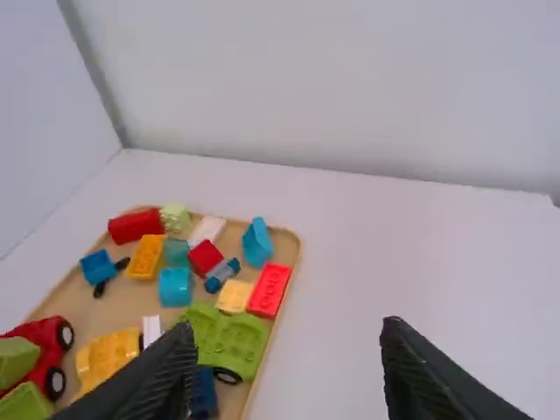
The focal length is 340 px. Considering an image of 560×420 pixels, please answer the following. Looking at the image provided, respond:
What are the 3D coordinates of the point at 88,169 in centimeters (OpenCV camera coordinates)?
(-33.8, -7.5, 57.6)

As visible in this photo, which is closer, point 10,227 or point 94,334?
point 94,334

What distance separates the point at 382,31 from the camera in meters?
0.434

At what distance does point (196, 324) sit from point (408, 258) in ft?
0.843

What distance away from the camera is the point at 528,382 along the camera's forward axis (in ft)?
1.001

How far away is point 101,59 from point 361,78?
1.392 feet

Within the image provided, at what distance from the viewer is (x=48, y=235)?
0.483 meters

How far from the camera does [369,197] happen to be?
506 mm

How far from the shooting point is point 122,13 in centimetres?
50.1

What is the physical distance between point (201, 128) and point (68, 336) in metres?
0.382

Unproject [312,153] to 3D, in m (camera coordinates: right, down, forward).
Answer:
(0.043, -0.101, 0.579)

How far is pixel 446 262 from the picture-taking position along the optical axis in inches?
16.13

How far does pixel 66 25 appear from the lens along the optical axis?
50.5 cm

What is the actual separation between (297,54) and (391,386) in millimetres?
475

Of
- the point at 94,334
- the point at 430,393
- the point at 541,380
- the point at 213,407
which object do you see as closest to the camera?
the point at 430,393

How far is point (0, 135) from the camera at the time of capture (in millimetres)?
435

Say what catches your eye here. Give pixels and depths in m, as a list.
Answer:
- yellow-orange block [110,353]: 0.317 m
- white block [150,328]: 0.318 m
- tan tray [119,305]: 0.386 m
- flat red block [269,289]: 0.380 m
- pale yellow block [234,296]: 0.366 m

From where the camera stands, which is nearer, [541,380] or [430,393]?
[430,393]
